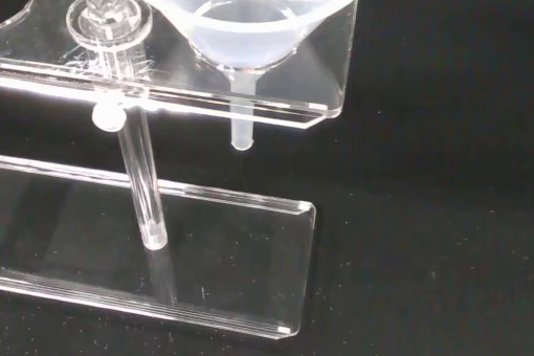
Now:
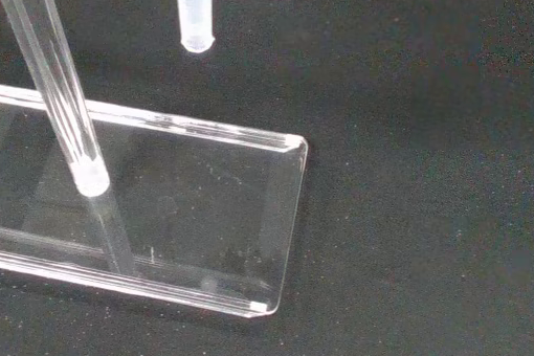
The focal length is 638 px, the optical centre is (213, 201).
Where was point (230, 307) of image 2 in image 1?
[263, 331]
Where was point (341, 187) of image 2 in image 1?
[343, 241]
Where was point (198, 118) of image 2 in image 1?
[230, 189]
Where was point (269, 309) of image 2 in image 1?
[292, 332]
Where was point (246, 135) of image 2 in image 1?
[268, 202]
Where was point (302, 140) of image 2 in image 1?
[311, 205]
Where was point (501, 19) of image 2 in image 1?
[461, 110]
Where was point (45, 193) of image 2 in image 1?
[118, 248]
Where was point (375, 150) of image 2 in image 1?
[368, 212]
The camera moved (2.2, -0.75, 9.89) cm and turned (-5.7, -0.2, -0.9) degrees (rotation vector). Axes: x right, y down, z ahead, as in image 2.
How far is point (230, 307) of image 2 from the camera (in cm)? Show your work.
In image 1: (263, 331)
Lens distortion: small
Without the rotation = (263, 331) rotated by (5.7, 0.2, 0.9) degrees = (263, 267)
Shift in y = 267 − 307 = -40 px
Pixels from centre = 267 − 201 = 66 px
Depth = (focal length × move down − pixels from centre × move ahead) / shift = (638 × (-0.75) − 66 × 9.89) / (-40) = (-478.5 − 652.74) / (-40) = -1131.24 / (-40) = 28.3 cm
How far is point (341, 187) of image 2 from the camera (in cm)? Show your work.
In image 1: (343, 241)
Lens distortion: small
Without the rotation = (343, 241) rotated by (5.7, 0.2, 0.9) degrees = (345, 180)
Shift in y = 180 − 187 = -7 px, too small to triangulate
Estimated depth ≈ 31.5 cm
